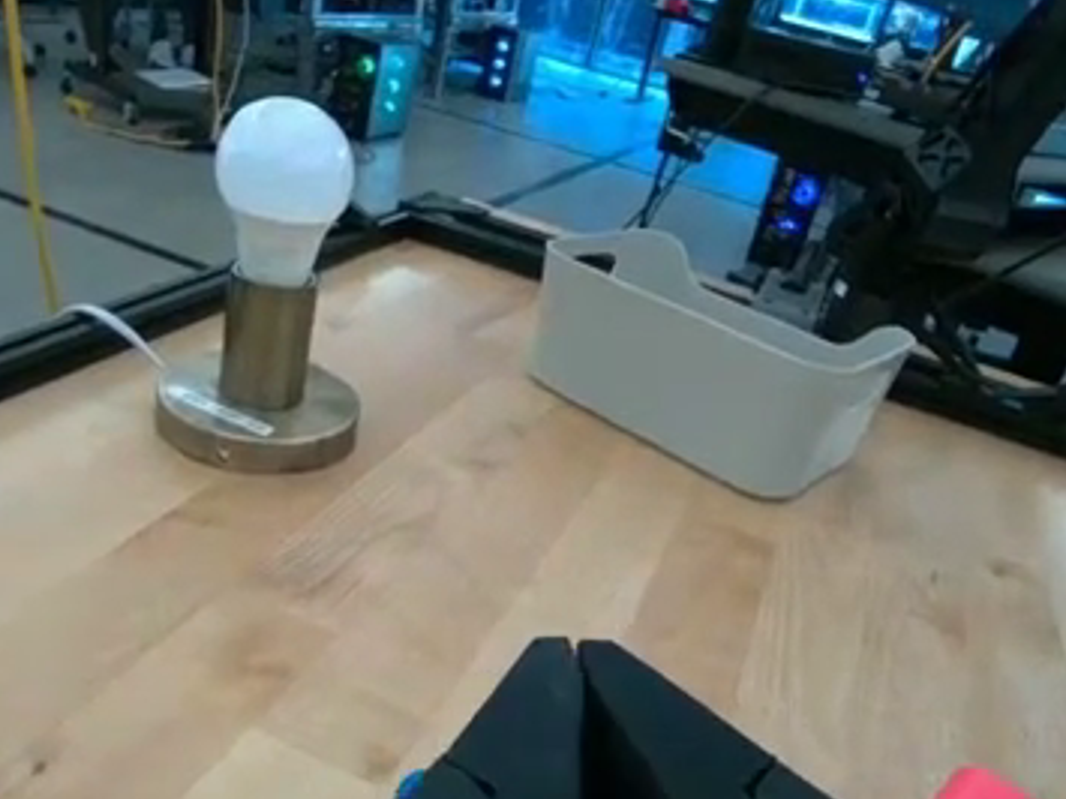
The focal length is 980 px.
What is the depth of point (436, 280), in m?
0.73
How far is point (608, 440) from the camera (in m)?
0.55
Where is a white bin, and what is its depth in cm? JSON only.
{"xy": [701, 373], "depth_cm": 52.0}
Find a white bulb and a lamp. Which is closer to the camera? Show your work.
White bulb: at (280, 145), depth: about 39.9 cm
Lamp: at (253, 407), depth: about 45.9 cm
Comparison: 39.9 < 45.9
Closer: white bulb
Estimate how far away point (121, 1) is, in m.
4.35
